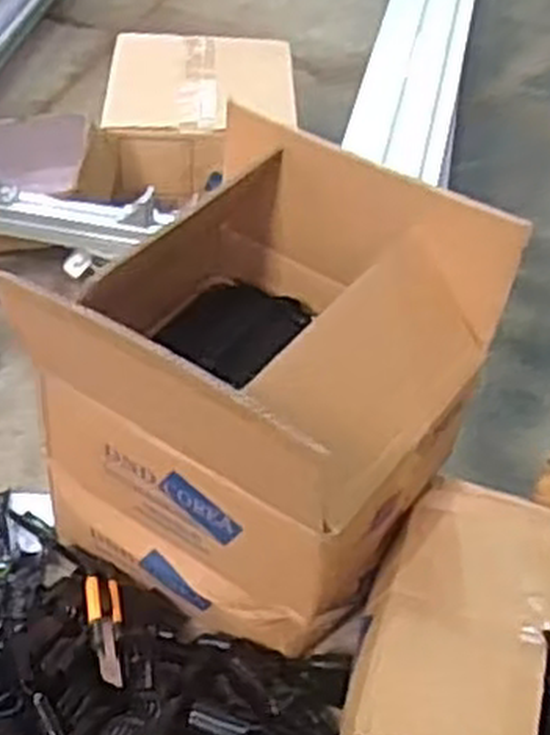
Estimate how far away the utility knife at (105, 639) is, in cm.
96.9
